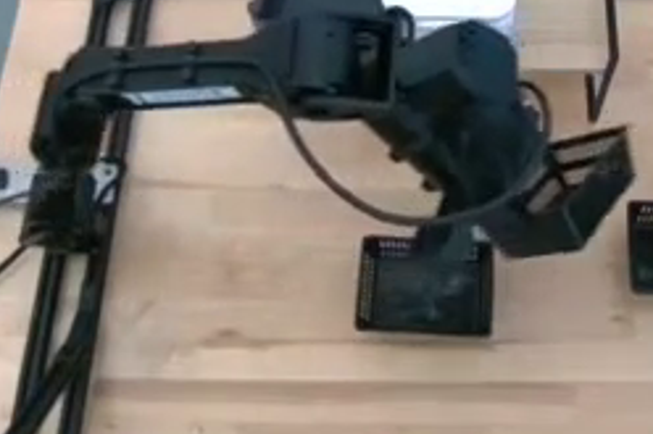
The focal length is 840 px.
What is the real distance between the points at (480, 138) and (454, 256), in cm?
9.3
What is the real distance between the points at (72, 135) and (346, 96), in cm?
23.4
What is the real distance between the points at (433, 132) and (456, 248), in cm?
9.1
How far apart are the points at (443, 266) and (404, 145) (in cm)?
9.9
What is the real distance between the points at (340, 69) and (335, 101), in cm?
2.3
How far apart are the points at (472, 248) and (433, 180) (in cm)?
7.1
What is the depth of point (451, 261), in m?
0.64
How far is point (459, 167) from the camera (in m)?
0.65
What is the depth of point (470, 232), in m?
0.65
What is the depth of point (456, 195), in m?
0.68
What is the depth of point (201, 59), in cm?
62.2
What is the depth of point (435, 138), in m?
0.65
